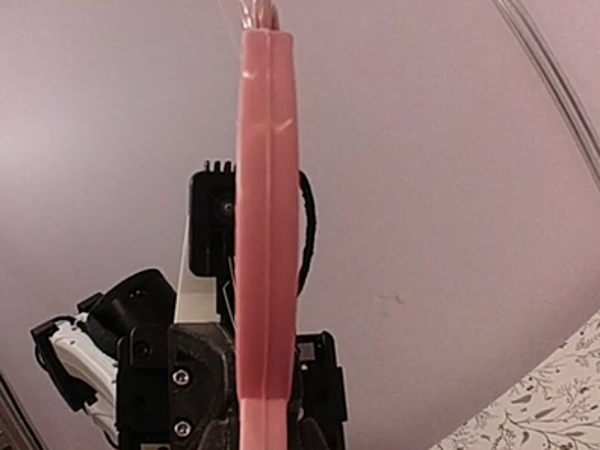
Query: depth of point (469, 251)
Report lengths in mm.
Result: 776
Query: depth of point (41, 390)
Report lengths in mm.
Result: 666
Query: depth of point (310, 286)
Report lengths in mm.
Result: 735
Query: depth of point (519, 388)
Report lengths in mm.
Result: 690
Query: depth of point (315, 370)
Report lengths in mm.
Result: 238
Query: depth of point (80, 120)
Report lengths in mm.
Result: 691
